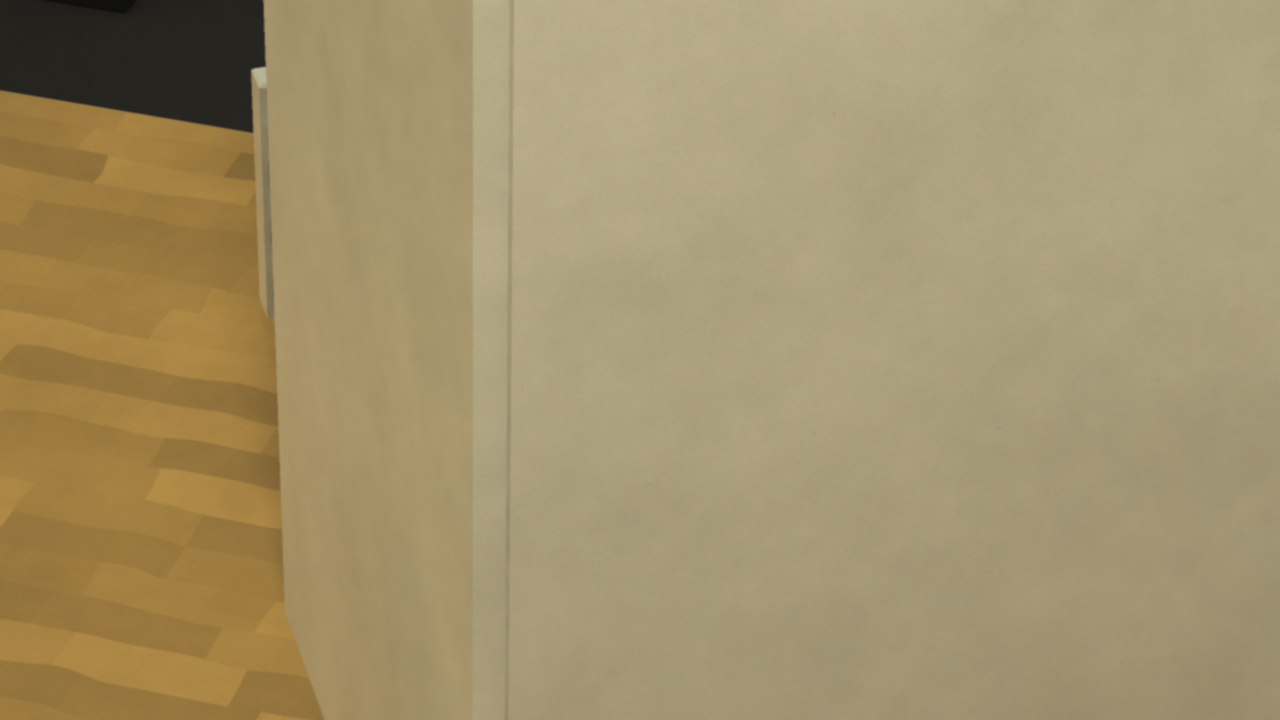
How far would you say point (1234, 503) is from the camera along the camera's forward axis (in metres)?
0.958

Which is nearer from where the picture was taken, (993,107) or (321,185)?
(993,107)

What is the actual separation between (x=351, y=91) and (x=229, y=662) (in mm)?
264

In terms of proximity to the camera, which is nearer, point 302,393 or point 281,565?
point 302,393

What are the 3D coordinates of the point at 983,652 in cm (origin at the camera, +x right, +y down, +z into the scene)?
(8.6, 7.4, 96.1)

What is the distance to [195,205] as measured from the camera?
1.375 m

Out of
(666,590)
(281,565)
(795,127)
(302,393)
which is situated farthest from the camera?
(281,565)

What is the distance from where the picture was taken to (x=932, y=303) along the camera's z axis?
2.931ft

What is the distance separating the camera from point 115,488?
4.050 feet

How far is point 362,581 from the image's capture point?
3.432ft

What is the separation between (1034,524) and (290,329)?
25.7 cm

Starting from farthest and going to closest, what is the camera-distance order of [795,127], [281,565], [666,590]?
[281,565] > [666,590] > [795,127]

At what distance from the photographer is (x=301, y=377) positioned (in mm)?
1093

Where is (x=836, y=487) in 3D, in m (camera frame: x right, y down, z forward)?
(0.047, 0.031, 0.916)

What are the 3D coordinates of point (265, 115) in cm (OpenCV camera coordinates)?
(-12.2, -7.9, 124.0)

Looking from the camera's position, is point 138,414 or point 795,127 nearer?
point 795,127

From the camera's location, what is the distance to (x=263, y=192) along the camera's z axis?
49.47 inches

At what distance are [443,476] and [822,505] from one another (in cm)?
9.1

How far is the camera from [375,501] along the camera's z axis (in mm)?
1010

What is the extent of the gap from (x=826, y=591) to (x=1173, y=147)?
0.139 metres

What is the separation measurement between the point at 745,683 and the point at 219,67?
2330 millimetres

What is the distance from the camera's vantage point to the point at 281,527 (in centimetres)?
122.0

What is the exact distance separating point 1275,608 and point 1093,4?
0.200m
